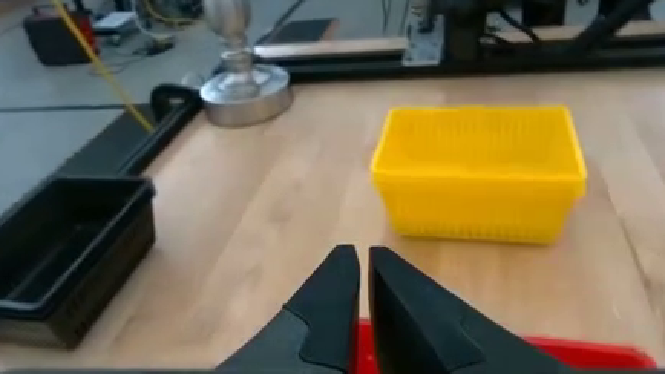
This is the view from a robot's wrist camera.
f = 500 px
Which thirds line would the black basket at [34, 278] have to cross the centre of the frame to reach: left or right?
right
Mirror this picture across its vertical midline: is the black basket at [34, 278] now left or right of centre?
right
